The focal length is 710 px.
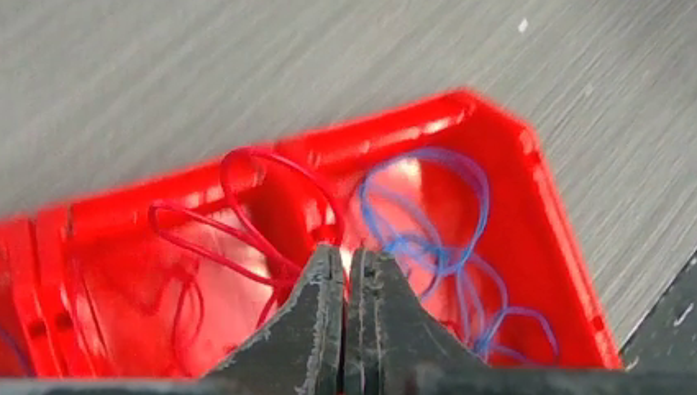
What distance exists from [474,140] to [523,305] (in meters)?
0.10

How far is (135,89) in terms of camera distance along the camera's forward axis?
0.39 metres

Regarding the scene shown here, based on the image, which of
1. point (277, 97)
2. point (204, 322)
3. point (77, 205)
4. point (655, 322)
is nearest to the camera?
point (77, 205)

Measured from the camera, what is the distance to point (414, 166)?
1.387 feet

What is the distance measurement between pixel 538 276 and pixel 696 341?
156mm

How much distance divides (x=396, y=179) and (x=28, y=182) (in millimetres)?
200

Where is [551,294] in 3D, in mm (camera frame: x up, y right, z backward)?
(-51, 108, -374)

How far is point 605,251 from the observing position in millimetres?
453

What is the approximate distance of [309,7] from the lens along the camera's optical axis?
430mm

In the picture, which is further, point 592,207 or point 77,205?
point 592,207

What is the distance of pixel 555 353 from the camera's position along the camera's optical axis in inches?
14.93

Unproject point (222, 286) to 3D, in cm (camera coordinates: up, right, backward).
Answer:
(-4.7, -6.7, -38.6)

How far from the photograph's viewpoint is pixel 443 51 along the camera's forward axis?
0.45 meters

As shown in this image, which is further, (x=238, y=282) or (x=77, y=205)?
(x=238, y=282)

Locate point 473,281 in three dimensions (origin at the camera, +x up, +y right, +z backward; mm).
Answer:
(-49, 73, -414)

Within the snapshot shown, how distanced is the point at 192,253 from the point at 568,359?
20.7 cm

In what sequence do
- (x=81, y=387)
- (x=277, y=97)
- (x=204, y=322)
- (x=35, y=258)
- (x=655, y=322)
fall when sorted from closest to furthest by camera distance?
(x=81, y=387) < (x=35, y=258) < (x=204, y=322) < (x=277, y=97) < (x=655, y=322)

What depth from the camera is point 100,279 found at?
368 mm

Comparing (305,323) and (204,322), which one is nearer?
(305,323)

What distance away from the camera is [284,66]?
1.374ft

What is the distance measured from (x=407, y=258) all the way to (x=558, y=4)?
211 millimetres

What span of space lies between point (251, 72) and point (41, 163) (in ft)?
0.41

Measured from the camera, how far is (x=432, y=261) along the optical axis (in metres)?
0.42
